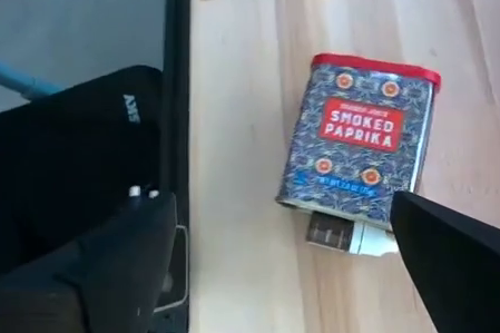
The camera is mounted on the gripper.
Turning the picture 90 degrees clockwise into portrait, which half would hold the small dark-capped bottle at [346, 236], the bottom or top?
Bottom.
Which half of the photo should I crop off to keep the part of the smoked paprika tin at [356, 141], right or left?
Left.
